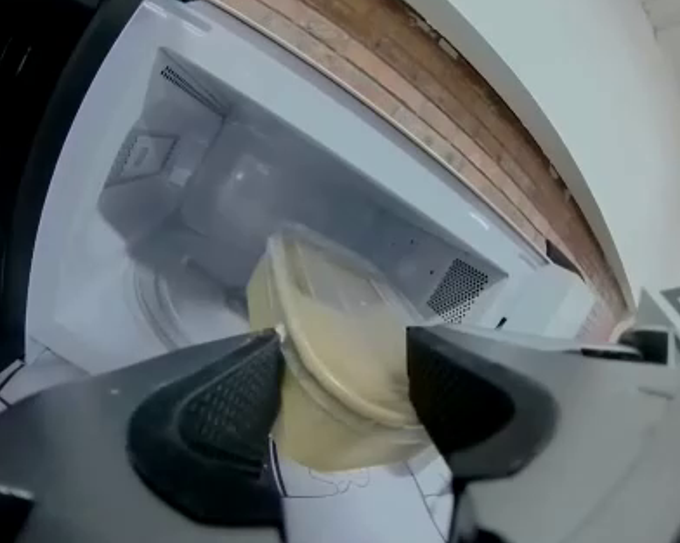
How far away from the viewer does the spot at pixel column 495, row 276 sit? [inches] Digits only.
8.3
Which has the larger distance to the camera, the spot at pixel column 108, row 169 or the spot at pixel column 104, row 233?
spot at pixel column 104, row 233
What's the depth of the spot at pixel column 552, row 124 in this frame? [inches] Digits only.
20.2
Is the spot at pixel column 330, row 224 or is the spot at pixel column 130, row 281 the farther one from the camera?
spot at pixel column 330, row 224
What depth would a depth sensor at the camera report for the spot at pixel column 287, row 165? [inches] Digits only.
14.5
